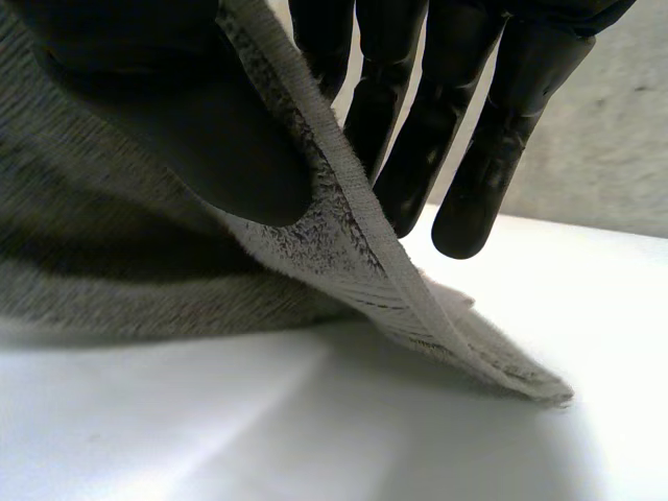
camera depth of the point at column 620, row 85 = 47.7 centimeters
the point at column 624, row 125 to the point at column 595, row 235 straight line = 13.5 centimeters
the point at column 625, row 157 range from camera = 48.8 centimeters
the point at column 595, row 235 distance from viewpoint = 48.1 centimeters
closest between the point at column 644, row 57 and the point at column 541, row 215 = The point at column 644, row 57
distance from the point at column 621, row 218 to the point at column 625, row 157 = 7.4 centimeters
